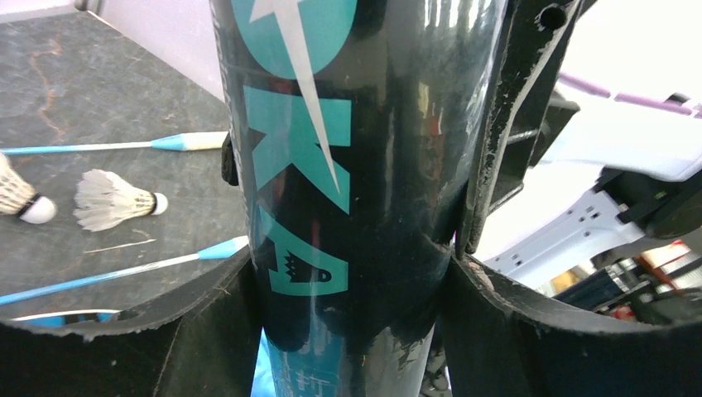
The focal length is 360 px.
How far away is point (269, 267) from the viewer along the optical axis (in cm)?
10.2

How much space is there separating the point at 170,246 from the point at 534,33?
42.4 cm

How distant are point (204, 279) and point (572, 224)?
461mm

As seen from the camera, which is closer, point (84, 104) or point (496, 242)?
point (84, 104)

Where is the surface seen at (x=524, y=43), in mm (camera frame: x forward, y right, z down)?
(112, 53, -49)

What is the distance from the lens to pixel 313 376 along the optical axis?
116 mm

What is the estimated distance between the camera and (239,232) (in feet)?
1.62

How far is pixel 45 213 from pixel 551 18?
0.43 metres

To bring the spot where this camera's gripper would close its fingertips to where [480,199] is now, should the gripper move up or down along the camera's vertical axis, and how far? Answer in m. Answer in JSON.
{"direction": "up", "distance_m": 0.019}

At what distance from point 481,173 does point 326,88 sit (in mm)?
47

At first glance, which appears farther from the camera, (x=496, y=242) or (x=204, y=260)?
(x=496, y=242)

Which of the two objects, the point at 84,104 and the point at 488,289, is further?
the point at 84,104

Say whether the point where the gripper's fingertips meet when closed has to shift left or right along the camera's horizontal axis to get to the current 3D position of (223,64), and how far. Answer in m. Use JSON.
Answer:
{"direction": "left", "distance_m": 0.029}

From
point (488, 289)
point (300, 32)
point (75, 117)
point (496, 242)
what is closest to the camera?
point (300, 32)

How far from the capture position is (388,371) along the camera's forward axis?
11.5 cm

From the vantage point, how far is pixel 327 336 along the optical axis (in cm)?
10.5

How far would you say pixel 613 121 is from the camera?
0.29m

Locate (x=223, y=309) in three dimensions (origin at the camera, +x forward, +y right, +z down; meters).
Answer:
(0.089, -0.033, 0.027)

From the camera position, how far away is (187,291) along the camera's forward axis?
3.49 inches

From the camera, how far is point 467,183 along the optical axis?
96 millimetres

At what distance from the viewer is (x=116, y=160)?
1.468 feet

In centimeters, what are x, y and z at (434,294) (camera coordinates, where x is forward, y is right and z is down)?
(11.0, 2.4, 2.9)

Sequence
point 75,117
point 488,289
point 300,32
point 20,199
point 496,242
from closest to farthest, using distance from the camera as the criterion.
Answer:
point 300,32 → point 488,289 → point 20,199 → point 75,117 → point 496,242

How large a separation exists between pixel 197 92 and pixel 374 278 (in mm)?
662

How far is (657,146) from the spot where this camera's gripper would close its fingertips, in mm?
331

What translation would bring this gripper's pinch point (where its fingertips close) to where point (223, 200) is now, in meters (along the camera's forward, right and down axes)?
(0.365, -0.190, -0.017)

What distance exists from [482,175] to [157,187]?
1.534 ft
